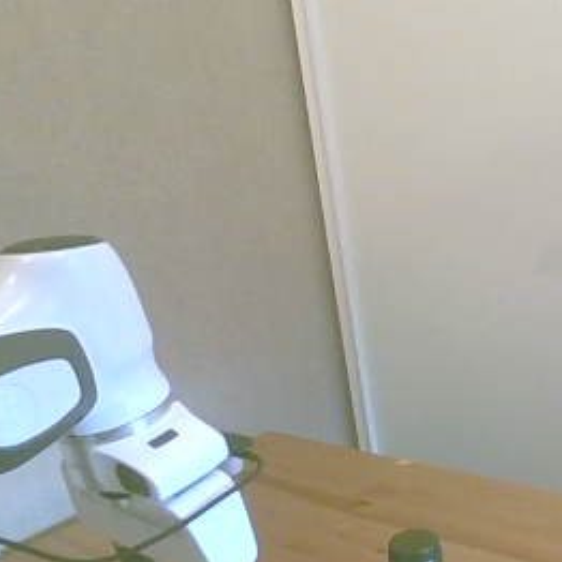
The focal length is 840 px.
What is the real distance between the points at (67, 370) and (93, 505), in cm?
19.4
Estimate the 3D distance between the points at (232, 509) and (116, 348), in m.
0.14
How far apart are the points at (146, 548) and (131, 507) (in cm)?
3.4
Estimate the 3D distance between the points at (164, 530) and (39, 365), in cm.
16.4
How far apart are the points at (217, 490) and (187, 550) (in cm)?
5.4
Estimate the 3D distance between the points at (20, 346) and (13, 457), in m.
0.07
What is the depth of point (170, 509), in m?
0.57
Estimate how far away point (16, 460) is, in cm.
51.6
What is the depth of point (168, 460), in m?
0.57
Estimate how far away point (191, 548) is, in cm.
59.2
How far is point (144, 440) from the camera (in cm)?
58.6
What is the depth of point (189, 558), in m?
0.60
